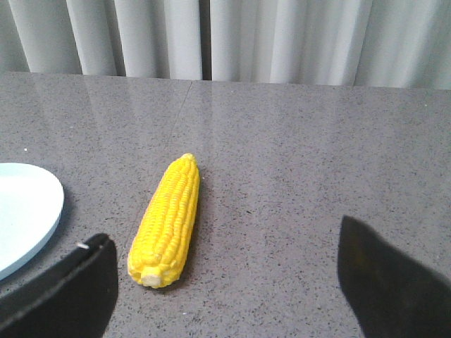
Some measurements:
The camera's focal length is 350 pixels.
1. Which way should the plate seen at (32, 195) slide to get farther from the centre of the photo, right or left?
left
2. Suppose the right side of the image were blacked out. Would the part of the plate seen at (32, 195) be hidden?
no
